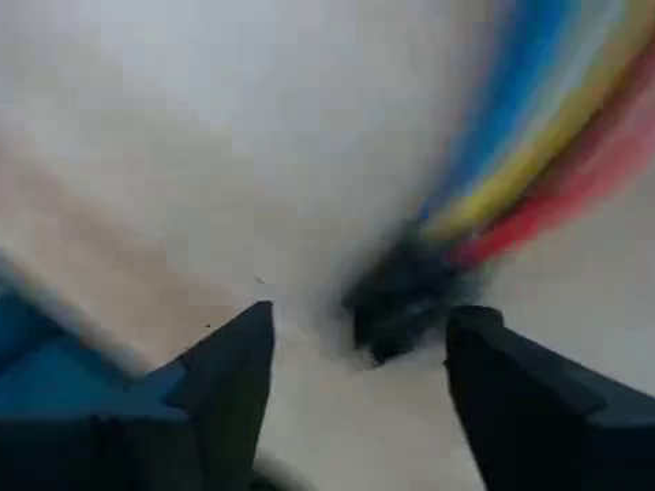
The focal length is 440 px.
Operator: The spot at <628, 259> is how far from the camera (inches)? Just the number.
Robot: 3.2
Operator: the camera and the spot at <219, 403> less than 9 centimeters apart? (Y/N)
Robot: Y.
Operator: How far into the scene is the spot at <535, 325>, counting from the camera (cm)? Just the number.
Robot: 9.4
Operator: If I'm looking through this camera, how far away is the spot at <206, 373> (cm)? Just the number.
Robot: 6.7
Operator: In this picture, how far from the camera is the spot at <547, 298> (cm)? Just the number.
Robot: 9.0
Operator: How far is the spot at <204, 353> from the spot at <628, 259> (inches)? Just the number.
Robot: 3.1
